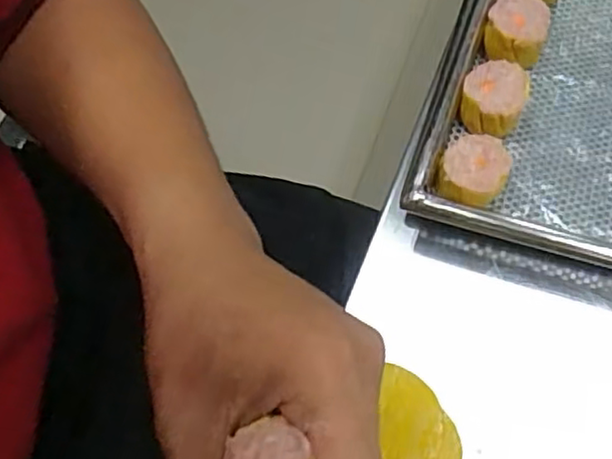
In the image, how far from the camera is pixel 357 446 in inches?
8.64

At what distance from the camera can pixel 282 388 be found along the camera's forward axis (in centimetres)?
23.1

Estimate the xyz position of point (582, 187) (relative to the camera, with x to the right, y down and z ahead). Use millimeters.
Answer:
(157, -23, 344)

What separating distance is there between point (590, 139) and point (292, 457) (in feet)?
0.81

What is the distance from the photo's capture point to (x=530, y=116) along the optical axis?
364 mm

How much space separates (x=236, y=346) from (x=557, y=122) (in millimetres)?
233

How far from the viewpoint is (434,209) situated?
331 millimetres

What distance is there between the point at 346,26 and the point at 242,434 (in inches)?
54.93

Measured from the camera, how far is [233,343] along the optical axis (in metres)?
0.24

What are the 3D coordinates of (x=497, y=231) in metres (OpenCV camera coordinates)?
(0.099, 0.002, 0.324)

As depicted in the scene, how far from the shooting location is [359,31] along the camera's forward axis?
1511 mm

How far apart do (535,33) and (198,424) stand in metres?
0.27

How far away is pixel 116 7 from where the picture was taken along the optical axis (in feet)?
1.18

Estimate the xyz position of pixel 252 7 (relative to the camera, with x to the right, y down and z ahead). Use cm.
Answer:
(-11.7, -52.4, 156.1)

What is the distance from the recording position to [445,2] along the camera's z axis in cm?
134.3

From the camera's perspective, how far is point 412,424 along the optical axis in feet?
1.14
